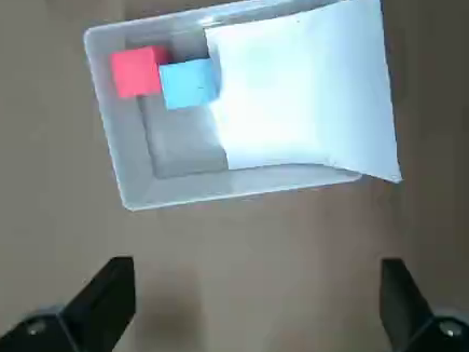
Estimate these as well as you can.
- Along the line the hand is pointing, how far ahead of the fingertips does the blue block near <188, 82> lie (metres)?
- 0.415 metres
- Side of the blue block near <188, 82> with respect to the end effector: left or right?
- Left
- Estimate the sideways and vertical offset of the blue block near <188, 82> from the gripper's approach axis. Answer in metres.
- 0.125 metres left and 0.061 metres up
